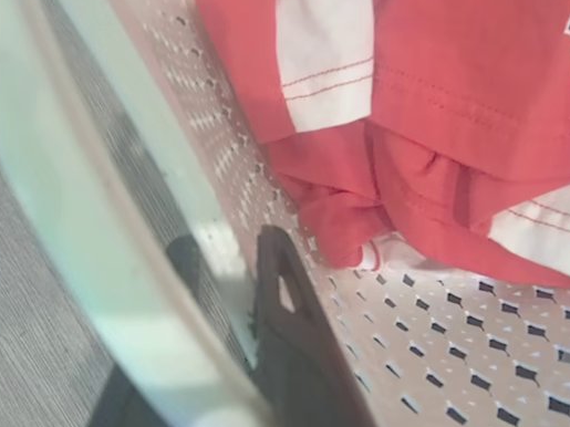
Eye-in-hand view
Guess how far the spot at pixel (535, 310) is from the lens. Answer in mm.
about 180 mm

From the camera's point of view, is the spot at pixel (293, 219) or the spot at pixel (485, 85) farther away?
the spot at pixel (293, 219)

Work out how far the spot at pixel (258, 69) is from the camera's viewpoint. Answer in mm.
about 168 mm

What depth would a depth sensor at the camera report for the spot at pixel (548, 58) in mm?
about 149 mm

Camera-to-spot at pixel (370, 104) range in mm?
about 168 mm

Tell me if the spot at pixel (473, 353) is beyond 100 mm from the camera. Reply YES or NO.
YES

